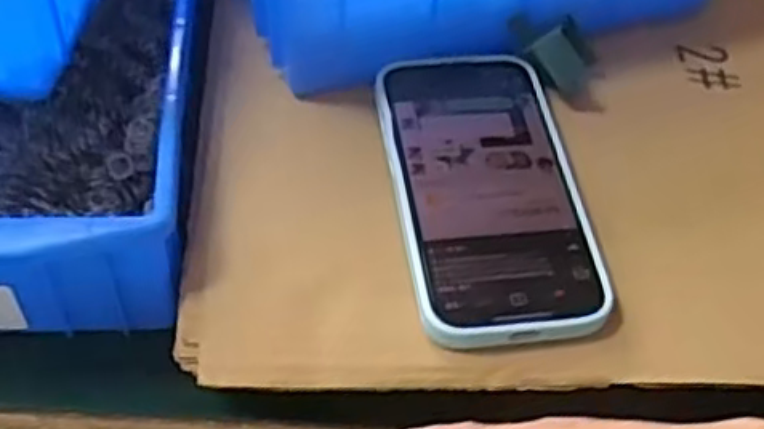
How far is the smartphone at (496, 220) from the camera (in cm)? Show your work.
Opposite edges: (464, 57), (525, 345)
True size across the line of sight ≈ 12.4 cm
Apparent size = √((525 − 464)² + (345 − 57)²) = 294 px
Focal length ≈ 940 px
Depth = focal length × true size ÷ apparent size = 940 × 12.4 ÷ 294 = 39.6 cm
